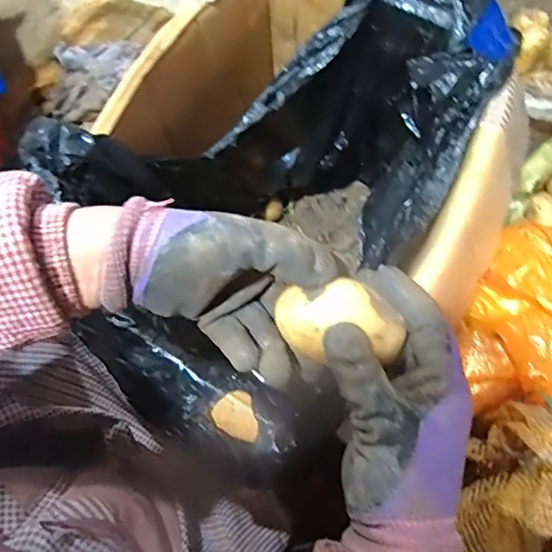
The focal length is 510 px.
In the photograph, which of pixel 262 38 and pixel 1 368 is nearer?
pixel 1 368

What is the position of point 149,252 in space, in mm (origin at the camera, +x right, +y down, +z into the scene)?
(-67, -12, 266)

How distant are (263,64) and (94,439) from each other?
0.544 meters

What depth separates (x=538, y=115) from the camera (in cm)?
66.1

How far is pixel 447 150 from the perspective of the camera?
0.543m

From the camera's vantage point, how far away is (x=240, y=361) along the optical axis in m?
0.300

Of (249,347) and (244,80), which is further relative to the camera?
(244,80)

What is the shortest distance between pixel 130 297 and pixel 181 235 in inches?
2.06

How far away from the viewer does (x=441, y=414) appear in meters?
0.272

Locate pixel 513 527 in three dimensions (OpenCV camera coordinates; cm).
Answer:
(23.8, 25.3, 52.1)

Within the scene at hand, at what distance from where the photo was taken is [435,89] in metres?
0.502

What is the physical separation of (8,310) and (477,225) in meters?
0.414

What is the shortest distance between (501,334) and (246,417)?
27.6 cm

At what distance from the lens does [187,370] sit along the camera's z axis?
42.2cm

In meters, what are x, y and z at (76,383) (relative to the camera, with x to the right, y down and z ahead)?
(-0.206, 0.111, 0.525)

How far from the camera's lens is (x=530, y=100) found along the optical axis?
0.647m

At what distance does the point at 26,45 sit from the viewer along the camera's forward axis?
41.15 inches

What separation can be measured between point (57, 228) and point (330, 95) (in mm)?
489

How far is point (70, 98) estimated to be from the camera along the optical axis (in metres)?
0.947

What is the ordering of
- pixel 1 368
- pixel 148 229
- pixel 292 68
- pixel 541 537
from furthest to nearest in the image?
pixel 292 68, pixel 541 537, pixel 1 368, pixel 148 229

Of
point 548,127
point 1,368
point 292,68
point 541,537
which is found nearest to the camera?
point 1,368

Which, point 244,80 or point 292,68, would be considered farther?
point 244,80

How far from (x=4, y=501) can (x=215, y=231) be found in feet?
0.882
